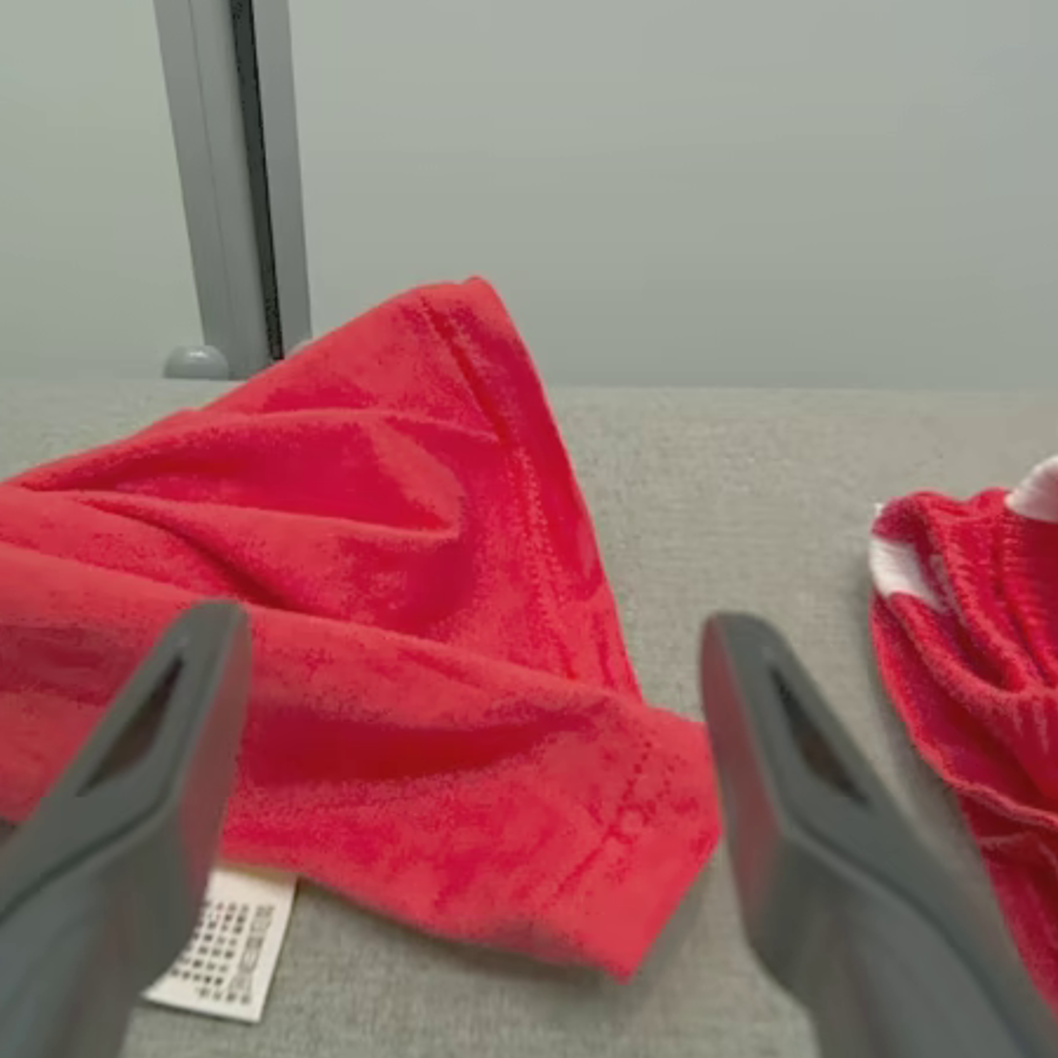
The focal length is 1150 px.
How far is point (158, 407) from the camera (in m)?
0.38
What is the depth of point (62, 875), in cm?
7.7
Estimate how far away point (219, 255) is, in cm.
64.3
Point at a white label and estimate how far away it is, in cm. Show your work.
Position in the image: (215, 986)
Edges: (201, 1012), (240, 871)
Size in the image = √((240 - 201)² + (1012 - 871)²) = 146 px
Actual size ≈ 2.5 cm
Distance from the camera = focal length × actual size / size in the image = 1150 × 2.5 / 146 = 19.7 cm
